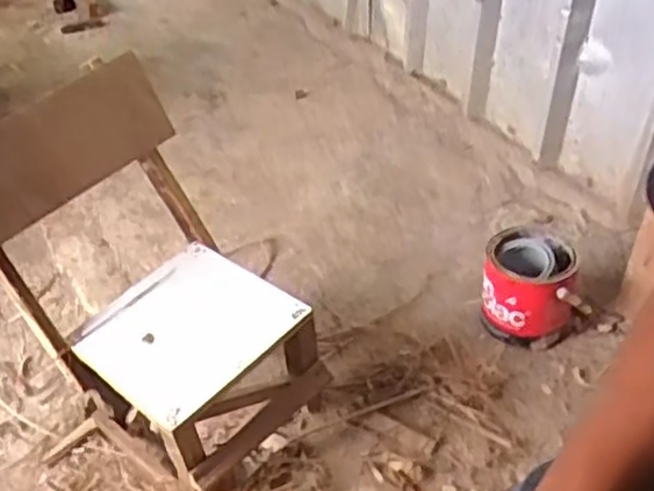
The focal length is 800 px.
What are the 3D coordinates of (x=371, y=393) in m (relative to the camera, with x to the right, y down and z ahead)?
(0.072, 0.247, 1.335)

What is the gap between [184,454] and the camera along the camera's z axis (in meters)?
1.12

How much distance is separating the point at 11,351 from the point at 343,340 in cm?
63.4

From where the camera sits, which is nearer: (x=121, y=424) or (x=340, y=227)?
(x=121, y=424)

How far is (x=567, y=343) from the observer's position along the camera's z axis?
4.682 feet

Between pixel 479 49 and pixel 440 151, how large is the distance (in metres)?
0.25

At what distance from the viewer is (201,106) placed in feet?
6.41

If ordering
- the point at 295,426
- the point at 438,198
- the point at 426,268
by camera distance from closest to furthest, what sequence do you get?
the point at 295,426 → the point at 426,268 → the point at 438,198

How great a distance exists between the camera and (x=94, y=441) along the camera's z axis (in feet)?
4.21

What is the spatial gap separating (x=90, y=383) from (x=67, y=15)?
1.75 meters

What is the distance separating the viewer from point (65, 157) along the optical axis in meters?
1.16

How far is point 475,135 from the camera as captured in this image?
1.96m

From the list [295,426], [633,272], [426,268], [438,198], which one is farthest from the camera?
[438,198]

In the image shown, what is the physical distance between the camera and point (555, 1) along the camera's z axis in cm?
160.7

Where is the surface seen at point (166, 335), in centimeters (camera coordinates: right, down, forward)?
(-24.5, 13.8, 119.8)

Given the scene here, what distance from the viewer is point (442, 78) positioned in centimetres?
197.6

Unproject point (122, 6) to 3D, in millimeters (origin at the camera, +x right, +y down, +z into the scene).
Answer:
(-636, -743, 2452)

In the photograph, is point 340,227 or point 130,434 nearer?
point 130,434

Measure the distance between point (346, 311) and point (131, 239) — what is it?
0.48 meters

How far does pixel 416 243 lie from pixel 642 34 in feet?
1.81

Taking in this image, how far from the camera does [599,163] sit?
1697 millimetres

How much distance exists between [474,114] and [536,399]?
845mm

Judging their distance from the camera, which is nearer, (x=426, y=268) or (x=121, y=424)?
(x=121, y=424)
